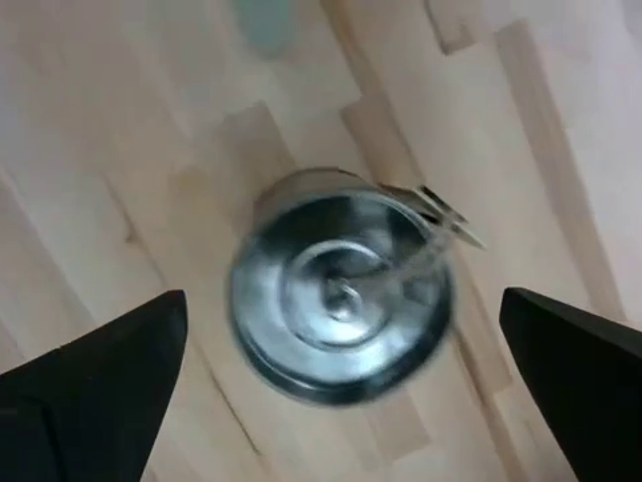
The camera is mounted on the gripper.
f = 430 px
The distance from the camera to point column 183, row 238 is 0.219 m.
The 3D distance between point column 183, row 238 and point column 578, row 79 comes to 0.211 m.
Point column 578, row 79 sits 0.211 m from the camera.
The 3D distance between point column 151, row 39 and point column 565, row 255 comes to 0.235 m.
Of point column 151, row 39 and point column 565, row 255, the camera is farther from point column 565, row 255.
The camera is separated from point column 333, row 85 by 0.207 m.
